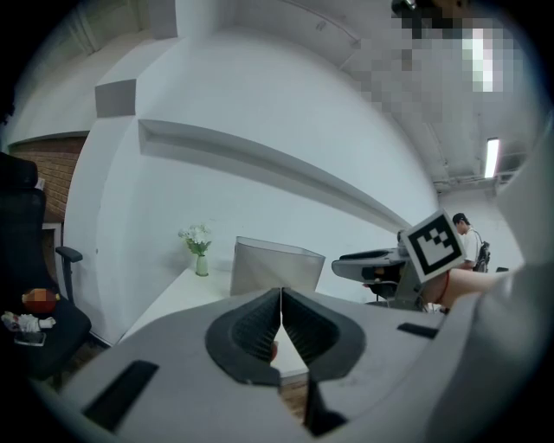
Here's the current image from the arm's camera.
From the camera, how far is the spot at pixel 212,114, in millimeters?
531
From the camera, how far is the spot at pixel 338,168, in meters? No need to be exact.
0.80
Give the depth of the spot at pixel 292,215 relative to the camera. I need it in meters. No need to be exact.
0.87
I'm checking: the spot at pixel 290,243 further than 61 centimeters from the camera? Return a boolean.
true
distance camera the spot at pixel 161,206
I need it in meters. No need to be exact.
0.59
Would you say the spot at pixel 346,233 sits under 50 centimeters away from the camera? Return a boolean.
false
